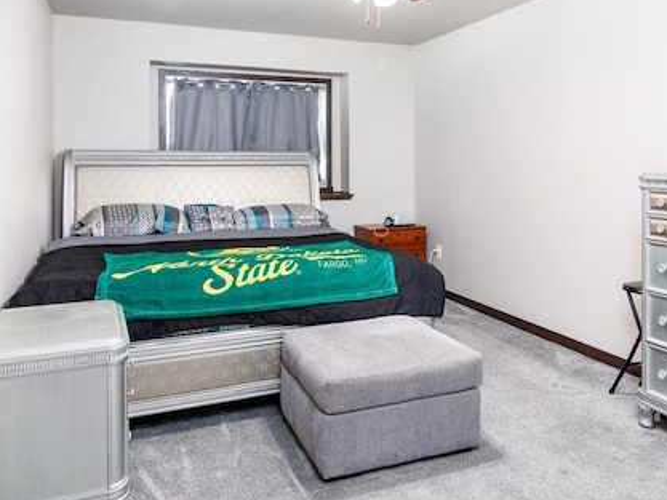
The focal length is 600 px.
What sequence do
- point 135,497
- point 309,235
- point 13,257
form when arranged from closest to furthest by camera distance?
1. point 135,497
2. point 13,257
3. point 309,235

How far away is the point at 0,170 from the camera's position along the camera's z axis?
271cm

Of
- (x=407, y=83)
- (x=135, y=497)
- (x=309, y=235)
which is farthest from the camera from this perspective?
(x=407, y=83)

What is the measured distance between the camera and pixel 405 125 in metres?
5.89

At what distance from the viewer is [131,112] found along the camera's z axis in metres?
5.08

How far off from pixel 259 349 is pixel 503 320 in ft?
7.77

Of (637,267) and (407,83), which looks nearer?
(637,267)

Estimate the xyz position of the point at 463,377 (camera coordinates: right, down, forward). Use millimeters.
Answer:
(551, 539, 2524)

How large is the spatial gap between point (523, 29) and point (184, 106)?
117 inches

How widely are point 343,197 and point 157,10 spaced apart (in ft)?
7.33

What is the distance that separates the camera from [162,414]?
3.23m

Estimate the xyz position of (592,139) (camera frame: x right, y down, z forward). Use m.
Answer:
(1.66, -0.70, 3.66)

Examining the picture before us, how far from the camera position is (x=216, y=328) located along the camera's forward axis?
3.00 meters

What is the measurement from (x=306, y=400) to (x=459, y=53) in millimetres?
3617

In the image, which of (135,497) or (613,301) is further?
(613,301)

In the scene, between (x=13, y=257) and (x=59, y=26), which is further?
(x=59, y=26)

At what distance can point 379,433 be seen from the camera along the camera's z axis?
2432 mm

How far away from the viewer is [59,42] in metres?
4.83

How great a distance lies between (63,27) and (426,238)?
3.50 metres

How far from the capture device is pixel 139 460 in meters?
2.72

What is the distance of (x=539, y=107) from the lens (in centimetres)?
414

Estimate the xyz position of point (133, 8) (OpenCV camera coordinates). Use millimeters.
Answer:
(-1480, -1808, 4572)

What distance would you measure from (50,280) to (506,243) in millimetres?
3157
